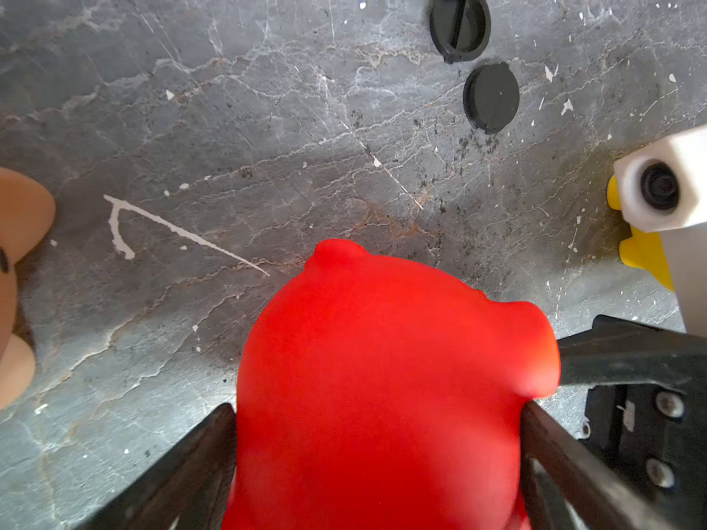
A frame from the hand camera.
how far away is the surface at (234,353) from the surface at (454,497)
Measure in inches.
About 4.6 in apart.
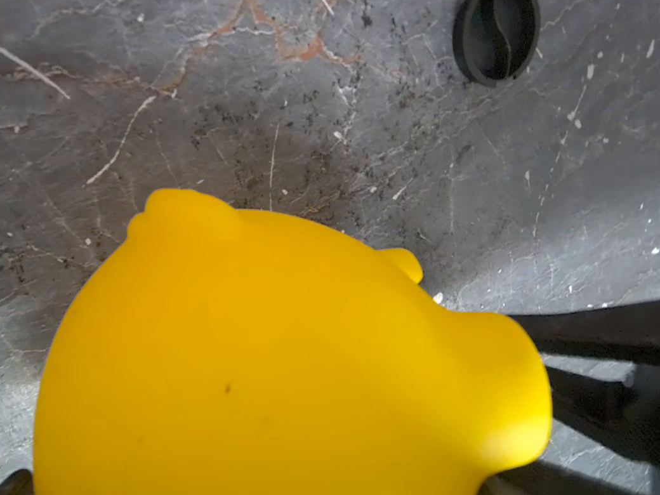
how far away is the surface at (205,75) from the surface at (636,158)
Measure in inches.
About 8.5 in apart.
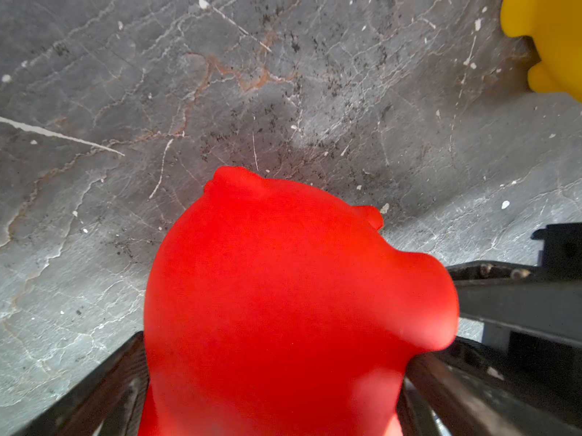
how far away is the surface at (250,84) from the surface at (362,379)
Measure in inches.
About 4.9 in apart.
